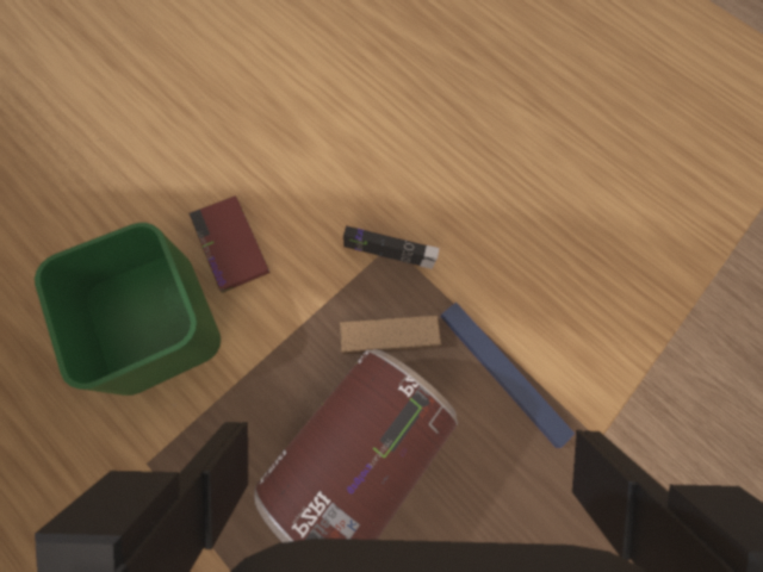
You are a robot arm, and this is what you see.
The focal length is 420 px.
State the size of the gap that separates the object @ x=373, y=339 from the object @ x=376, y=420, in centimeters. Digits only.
1.1
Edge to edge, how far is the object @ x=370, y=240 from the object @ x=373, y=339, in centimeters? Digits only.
4.2
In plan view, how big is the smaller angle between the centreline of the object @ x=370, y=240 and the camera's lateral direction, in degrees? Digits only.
14
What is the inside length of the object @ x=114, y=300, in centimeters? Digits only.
8.8
